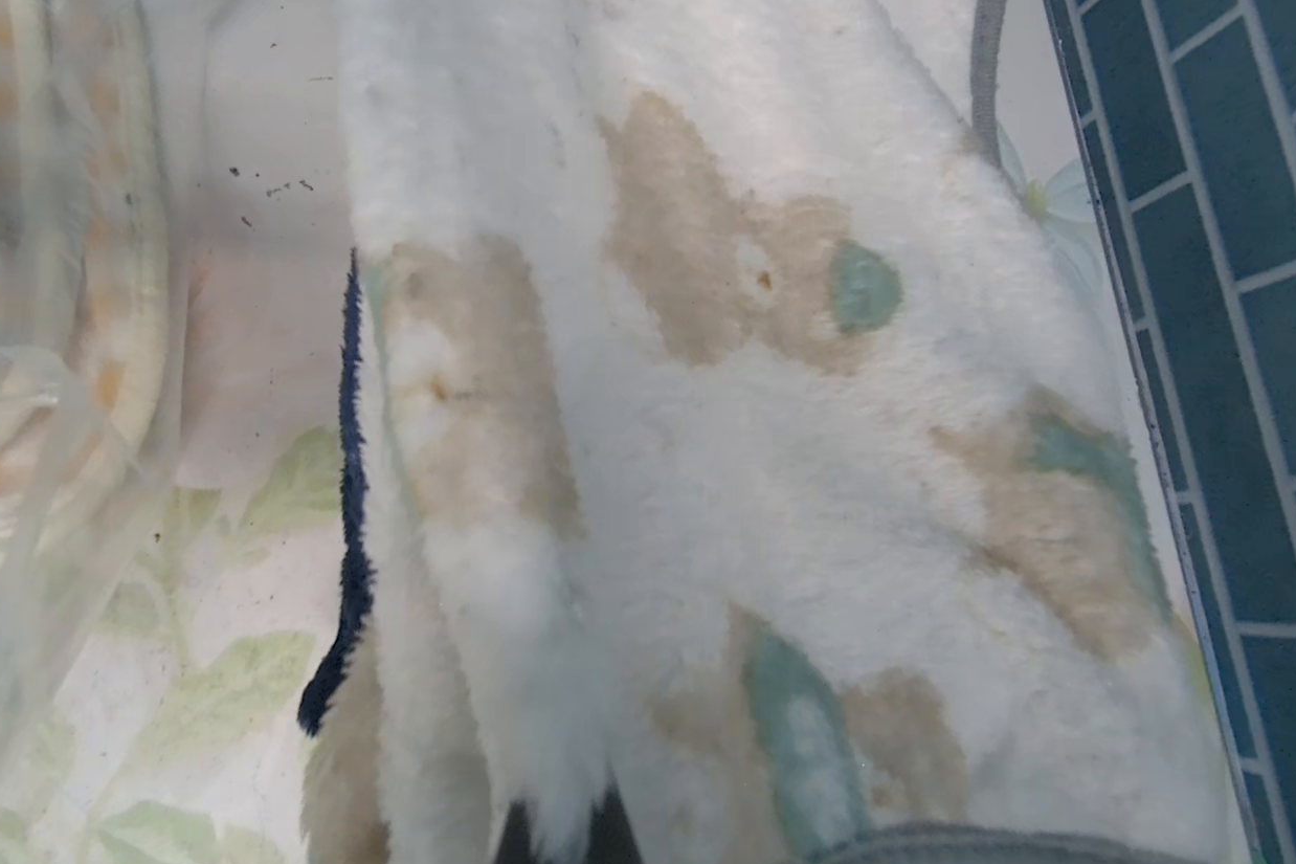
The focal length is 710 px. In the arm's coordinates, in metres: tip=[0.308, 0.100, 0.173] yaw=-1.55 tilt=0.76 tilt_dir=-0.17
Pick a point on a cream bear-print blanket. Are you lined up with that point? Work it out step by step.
Cream bear-print blanket: pixel (784, 384)
Going straight down, the gripper lands at: (466, 666)
Offset right in the image ≈ 0.065 m
Offset up in the image ≈ 0.069 m
Image right, in the arm's axes = (cos(yaw), sin(yaw)) = (cos(-1.55), sin(-1.55)) = (0.021, -1.000)
Image up, in the arm's axes = (-sin(yaw), cos(yaw)) = (1.000, 0.021)
Move = offset right × image right + offset up × image up = 0.065 × (0.021, -1.000) + 0.069 × (1.000, 0.021) = (0.070, -0.064) m
Target = tip + move = (0.308, 0.100) + (0.070, -0.064) = (0.378, 0.036) m
Length of the move = √(0.070² + (-0.064)²) = 0.095 m
Lined up (within 0.02 m)? 0.095 ≥ 0.02, so no
